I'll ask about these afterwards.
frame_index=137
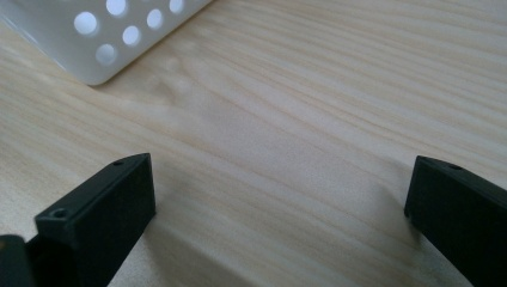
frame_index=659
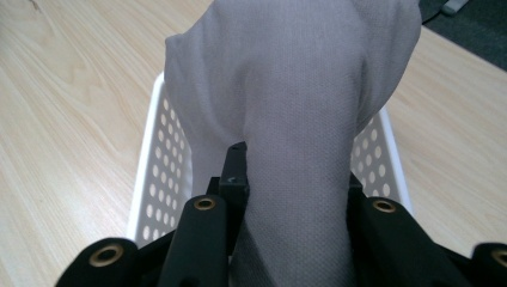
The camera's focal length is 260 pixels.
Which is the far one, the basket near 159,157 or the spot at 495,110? The spot at 495,110
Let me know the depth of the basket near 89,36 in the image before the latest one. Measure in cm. 9.7 centimeters
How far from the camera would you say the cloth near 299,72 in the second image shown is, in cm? 7.9 centimeters
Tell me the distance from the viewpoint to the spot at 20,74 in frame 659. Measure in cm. 30.6 centimeters
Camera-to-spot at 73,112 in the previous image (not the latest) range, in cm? 11.6 centimeters
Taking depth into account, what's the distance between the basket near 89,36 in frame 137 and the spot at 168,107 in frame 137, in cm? 3.9 centimeters
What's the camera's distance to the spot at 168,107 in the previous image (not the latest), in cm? 11.8 centimeters
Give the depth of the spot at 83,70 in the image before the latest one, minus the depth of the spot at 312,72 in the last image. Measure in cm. 2.9 centimeters
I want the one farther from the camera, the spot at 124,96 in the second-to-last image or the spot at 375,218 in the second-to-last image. The spot at 124,96 in the second-to-last image
